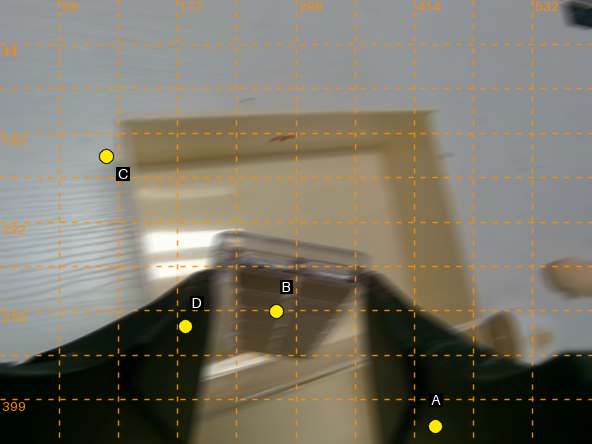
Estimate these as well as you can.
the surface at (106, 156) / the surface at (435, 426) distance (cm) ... 28
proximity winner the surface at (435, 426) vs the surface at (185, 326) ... surface at (435, 426)
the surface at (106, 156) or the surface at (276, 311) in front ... surface at (276, 311)
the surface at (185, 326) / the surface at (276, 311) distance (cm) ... 5
